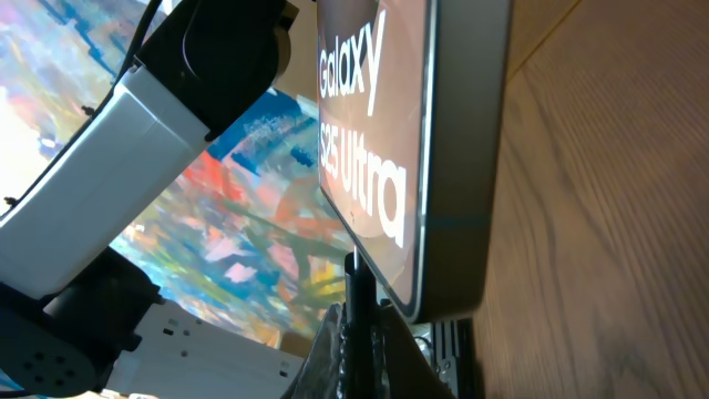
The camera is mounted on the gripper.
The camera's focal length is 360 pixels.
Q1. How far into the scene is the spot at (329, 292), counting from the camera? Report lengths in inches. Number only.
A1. 52.0

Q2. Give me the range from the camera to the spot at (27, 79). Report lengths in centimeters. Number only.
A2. 82.9

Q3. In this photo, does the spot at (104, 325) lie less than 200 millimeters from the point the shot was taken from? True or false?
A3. false

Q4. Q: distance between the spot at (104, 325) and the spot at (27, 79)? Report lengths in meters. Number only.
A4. 0.879

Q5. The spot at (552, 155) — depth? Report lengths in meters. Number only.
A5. 0.463

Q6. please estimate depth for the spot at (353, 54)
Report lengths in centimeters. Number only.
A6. 6.2

